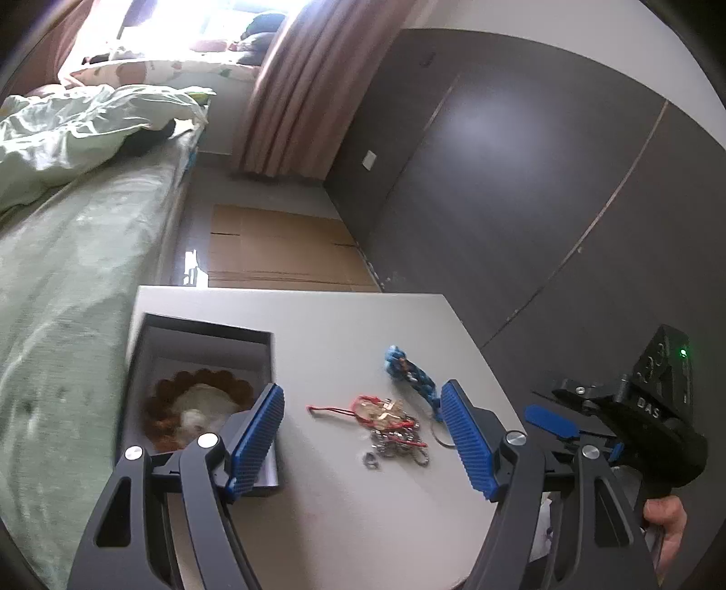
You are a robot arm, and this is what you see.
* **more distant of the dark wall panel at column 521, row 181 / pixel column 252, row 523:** dark wall panel at column 521, row 181
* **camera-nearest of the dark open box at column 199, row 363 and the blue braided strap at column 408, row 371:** dark open box
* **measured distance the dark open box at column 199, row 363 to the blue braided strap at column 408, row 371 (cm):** 20.6
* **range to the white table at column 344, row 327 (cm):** 32.1
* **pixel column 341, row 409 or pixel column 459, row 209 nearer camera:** pixel column 341, row 409
